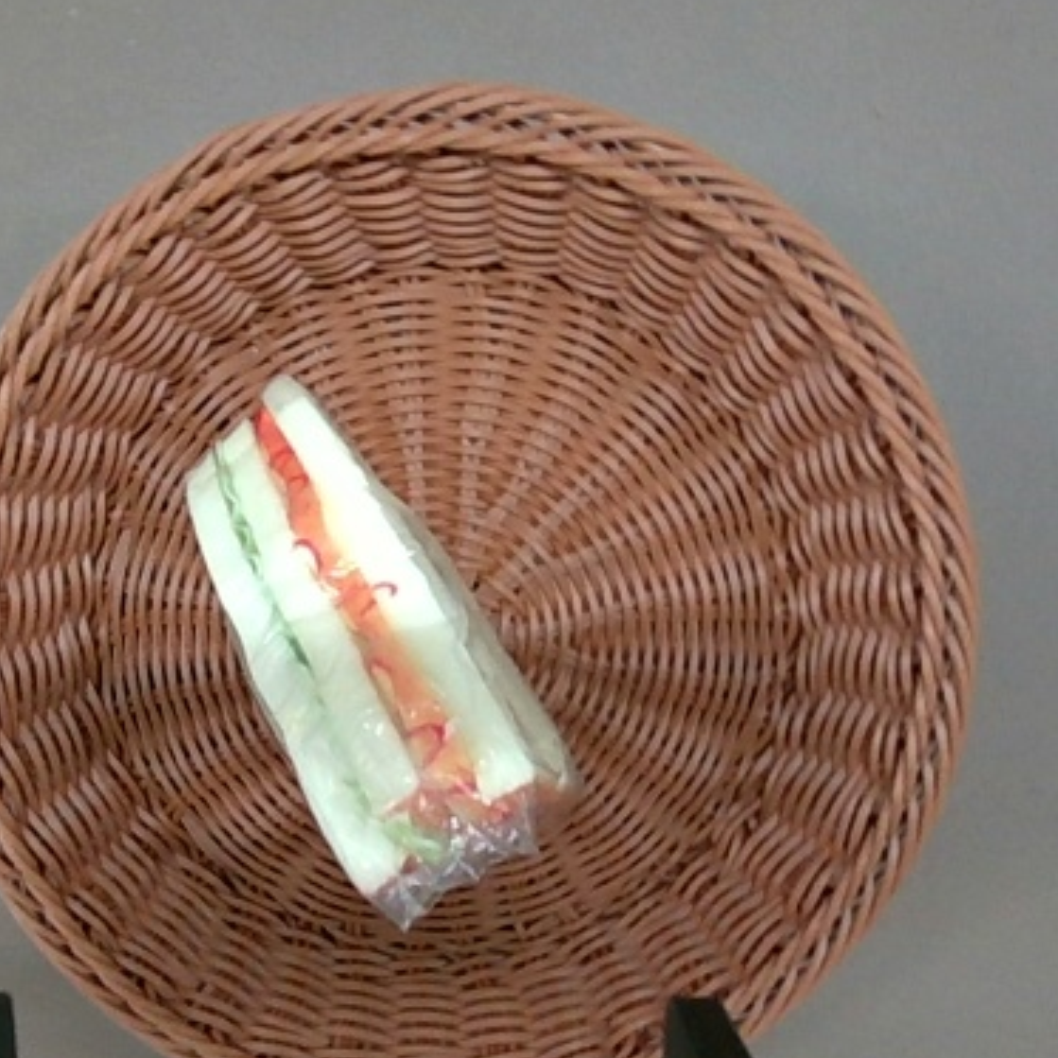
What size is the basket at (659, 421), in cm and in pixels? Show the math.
Real size ≈ 29.0 cm
Edges: (77, 980), (819, 238)
Size in pixels = √((819 − 77)² + (980 − 238)²) = 1049 px
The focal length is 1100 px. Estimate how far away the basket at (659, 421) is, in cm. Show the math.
Depth = focal length × real size ÷ size in pixels = 1100 × 29.0 ÷ 1049 = 30.4 cm
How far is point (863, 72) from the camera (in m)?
0.328
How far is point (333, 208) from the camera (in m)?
0.299
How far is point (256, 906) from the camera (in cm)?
36.1
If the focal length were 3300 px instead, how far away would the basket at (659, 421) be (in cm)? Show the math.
Depth = focal length × real size ÷ size in pixels = 3300 × 29.0 ÷ 1049 = 91.2 cm
